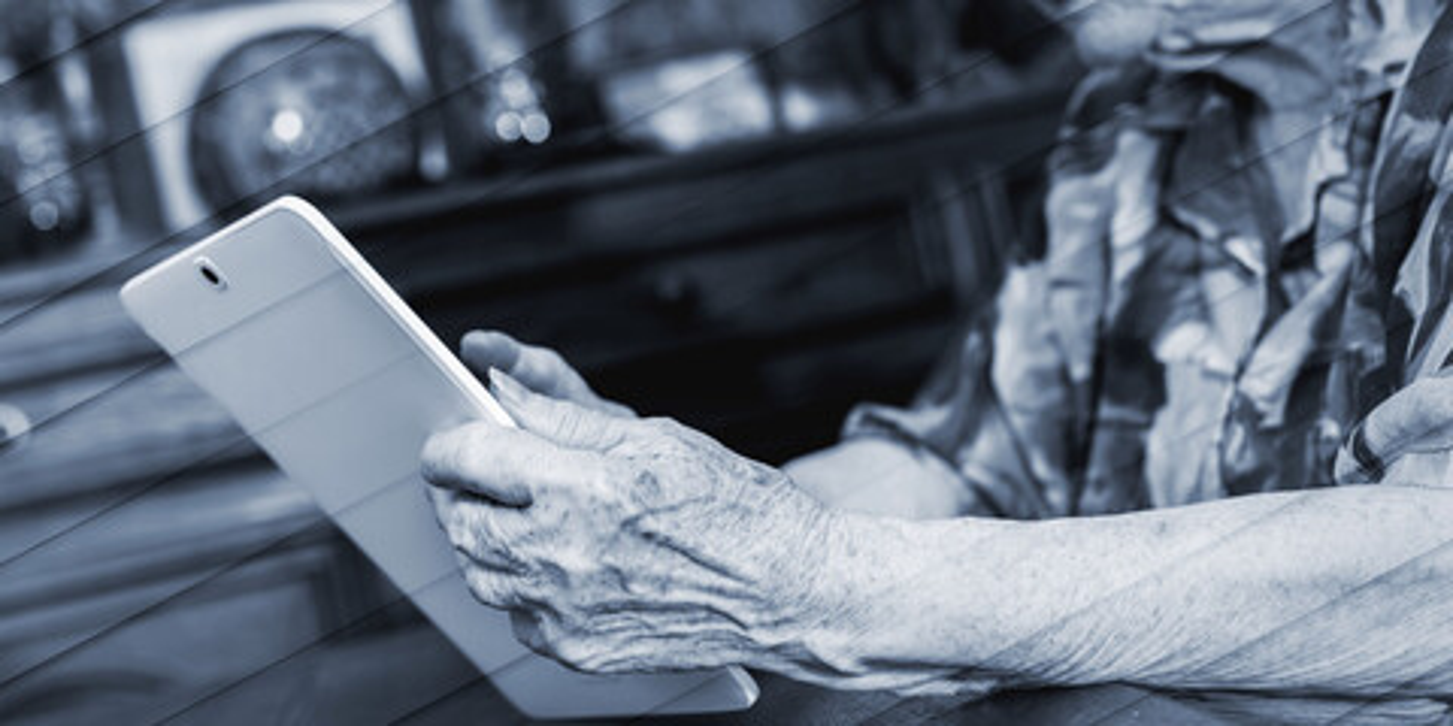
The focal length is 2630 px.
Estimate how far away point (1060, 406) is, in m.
1.31
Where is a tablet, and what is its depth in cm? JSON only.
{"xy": [364, 428], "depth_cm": 97.2}
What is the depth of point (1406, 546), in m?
0.91
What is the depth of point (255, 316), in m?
0.95
